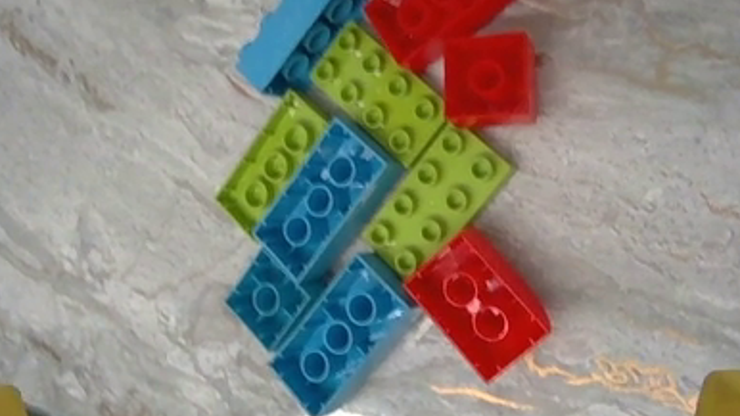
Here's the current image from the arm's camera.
[request] Looking at this shot, are the fingertips on the left side of the red two-by-two brick near (468, 284)?
[reply] yes
[request] Considering only the vertical axis of the image, is the blue brick near (365, 313) down or up from the lime brick near (357, 73)?
[reply] down
[request] To get to the red two-by-two brick near (468, 284), what vertical direction in the photo does the lime brick near (357, 73) need to move in?
[reply] down
